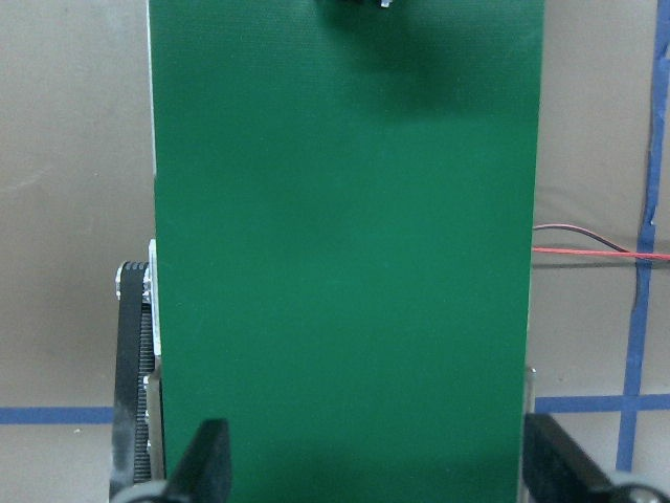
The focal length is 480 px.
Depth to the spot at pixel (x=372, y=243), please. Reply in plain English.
It's roughly 0.190m from the lens.

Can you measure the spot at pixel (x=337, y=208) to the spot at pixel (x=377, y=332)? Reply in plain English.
Looks like 0.053m.

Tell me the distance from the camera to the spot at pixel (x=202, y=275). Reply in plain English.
Maybe 0.189m.

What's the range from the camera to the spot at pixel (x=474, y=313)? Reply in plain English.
Close to 0.195m.

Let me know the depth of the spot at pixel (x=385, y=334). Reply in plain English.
Roughly 0.196m from the viewpoint.

